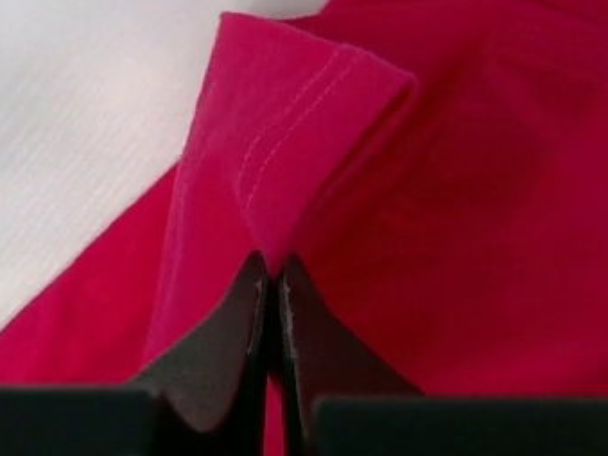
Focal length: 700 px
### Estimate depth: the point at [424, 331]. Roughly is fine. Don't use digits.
nine inches

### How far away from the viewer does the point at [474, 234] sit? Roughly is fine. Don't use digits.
nine inches

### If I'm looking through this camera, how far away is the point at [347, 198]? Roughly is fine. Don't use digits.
eight inches

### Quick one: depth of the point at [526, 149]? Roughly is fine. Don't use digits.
eight inches

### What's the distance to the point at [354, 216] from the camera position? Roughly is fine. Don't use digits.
nine inches

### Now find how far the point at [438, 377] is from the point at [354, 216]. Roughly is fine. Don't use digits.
two inches

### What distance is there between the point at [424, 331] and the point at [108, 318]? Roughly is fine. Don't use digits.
four inches

